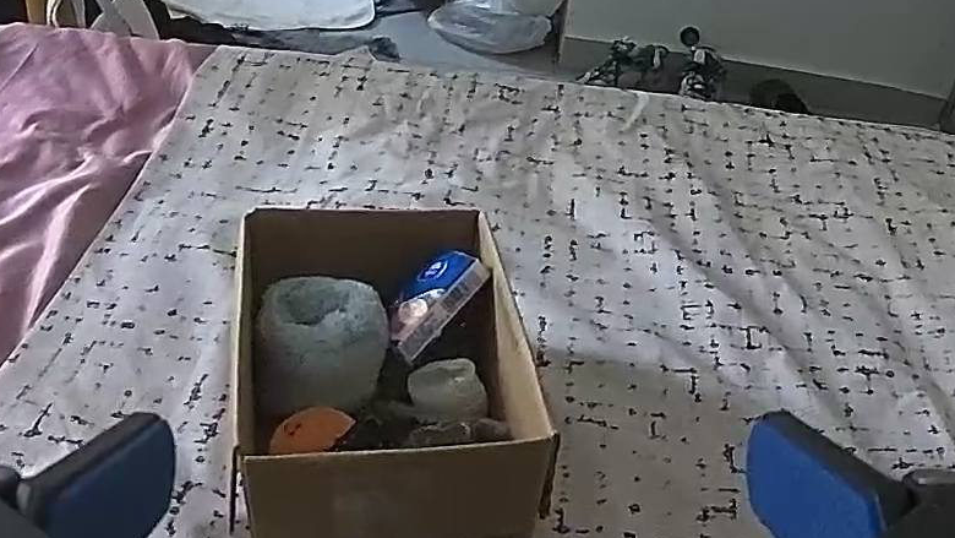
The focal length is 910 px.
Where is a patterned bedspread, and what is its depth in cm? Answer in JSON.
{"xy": [721, 269], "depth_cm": 70.0}
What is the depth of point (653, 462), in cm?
53.1
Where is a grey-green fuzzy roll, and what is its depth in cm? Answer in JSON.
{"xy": [320, 336], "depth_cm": 49.1}
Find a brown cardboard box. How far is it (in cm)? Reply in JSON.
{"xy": [391, 507], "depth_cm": 42.1}
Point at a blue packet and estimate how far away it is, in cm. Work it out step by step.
Position in the image: (434, 293)
Edge pixels: (392, 346), (470, 256)
Span in the image = sqrt((470 - 392)**2 + (346 - 256)**2) = 119 px
Physical span ~ 7.0 cm
Distance = focal length * physical span / span in the image = 910 * 7.0 / 119 = 53.5 cm
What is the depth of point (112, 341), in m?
0.57
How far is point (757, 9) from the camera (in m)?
1.78
